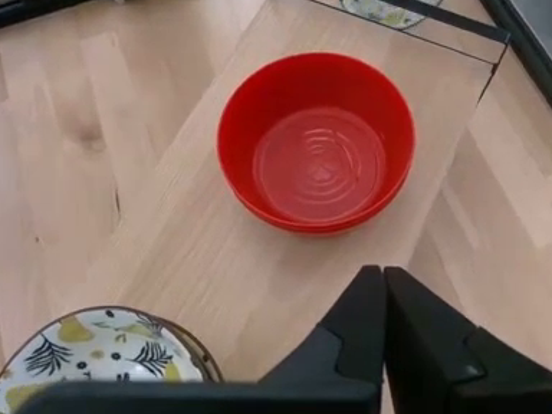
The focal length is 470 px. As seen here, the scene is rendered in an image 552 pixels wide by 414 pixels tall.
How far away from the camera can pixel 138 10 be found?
24.87 inches

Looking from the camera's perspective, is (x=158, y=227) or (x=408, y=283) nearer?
(x=408, y=283)

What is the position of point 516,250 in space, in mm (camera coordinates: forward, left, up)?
(435, -238, -43)

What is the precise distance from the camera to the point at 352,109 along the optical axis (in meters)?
0.33

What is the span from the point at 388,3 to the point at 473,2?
0.27m

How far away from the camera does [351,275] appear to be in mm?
328

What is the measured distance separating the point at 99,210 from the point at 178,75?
185 millimetres

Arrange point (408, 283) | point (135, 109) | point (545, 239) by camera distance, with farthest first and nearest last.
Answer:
point (135, 109) > point (545, 239) > point (408, 283)

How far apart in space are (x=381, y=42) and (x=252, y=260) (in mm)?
205

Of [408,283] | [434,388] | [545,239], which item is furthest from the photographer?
[545,239]

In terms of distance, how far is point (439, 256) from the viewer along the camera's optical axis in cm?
44.7

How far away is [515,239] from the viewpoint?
0.44 m

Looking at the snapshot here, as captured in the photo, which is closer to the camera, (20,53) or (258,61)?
(258,61)

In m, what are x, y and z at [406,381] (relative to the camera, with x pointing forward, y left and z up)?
(0.081, -0.023, -0.031)

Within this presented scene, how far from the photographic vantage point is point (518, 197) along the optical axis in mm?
455

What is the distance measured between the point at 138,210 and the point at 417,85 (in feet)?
0.78

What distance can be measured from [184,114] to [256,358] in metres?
0.33

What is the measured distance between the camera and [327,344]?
6.8 cm

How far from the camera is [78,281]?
501 millimetres

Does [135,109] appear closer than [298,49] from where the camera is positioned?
No

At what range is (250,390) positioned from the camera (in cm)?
3.6

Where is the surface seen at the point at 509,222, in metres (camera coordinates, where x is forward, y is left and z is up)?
(0.447, -0.237, -0.015)

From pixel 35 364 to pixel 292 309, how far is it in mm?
152
